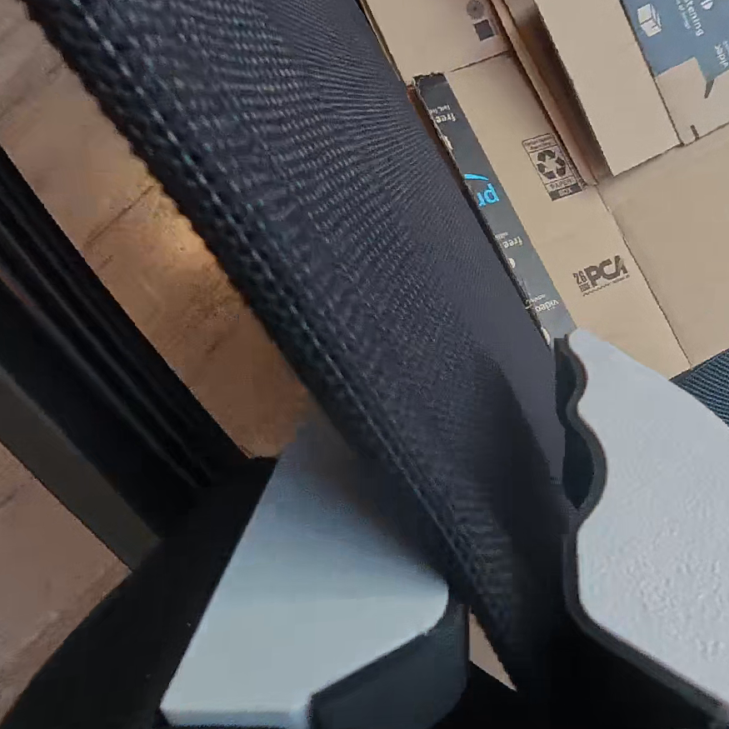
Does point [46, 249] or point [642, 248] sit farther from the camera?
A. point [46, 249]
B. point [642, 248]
B.
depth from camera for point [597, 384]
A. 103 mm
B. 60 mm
A.
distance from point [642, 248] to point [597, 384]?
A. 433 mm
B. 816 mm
A.
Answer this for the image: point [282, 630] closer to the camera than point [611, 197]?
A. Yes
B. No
A.
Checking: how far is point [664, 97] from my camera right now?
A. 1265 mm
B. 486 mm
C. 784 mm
B.
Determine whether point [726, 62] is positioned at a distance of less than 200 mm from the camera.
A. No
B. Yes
A.
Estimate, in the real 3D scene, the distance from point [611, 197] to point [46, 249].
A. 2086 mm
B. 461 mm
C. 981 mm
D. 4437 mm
B.
